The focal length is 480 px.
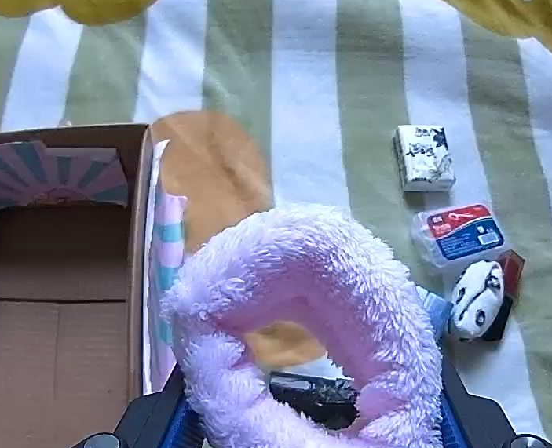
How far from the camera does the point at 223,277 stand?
0.095m

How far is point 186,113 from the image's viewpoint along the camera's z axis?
44.7cm

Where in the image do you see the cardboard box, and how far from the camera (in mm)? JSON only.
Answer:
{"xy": [42, 303], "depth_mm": 352}

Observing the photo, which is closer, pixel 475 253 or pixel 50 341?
pixel 50 341

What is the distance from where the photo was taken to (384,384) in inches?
3.70

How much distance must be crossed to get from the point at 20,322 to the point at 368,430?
13.29 inches

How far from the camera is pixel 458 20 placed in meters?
0.480

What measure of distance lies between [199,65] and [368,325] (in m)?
0.424

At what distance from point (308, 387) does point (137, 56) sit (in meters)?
0.354

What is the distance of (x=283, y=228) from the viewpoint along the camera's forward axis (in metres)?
0.096

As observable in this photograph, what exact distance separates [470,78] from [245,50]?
0.240m

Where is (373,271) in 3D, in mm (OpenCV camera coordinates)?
(19, 9, 94)

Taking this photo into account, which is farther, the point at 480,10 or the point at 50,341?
the point at 480,10

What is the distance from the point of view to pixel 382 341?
9.5 centimetres

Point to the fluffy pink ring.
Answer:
[308,358]

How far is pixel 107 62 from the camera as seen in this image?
17.79 inches

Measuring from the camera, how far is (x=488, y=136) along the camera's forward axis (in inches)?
18.10

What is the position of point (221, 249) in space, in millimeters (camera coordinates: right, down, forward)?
(-11, 5, 98)
